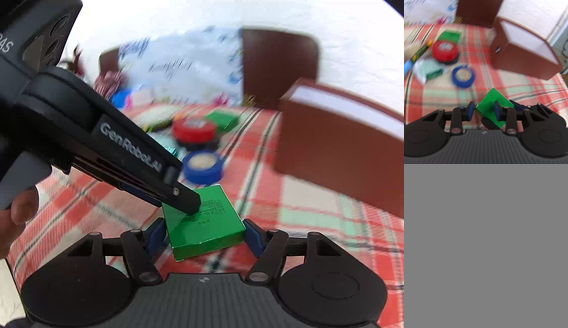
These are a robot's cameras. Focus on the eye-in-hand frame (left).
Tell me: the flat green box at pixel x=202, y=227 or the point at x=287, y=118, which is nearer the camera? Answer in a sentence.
Of the flat green box at pixel x=202, y=227 and the point at x=287, y=118, the camera is closer to the flat green box at pixel x=202, y=227.

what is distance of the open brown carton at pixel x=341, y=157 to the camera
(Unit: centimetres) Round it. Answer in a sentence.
The range from the camera to the open brown carton at pixel x=341, y=157 is 17 cm.

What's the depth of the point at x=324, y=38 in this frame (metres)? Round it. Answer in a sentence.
From the viewpoint of this photo, the point at x=324, y=38 is 0.31 m away.

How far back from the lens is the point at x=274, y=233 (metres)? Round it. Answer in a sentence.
In camera coordinates, the point at x=274, y=233 has a depth of 0.09 m.

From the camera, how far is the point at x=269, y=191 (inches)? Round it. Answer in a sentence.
The range from the camera to the point at x=269, y=191 is 8 in.

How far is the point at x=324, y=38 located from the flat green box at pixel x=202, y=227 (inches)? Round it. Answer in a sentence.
The point at x=324, y=38 and the flat green box at pixel x=202, y=227 are 21 in apart.

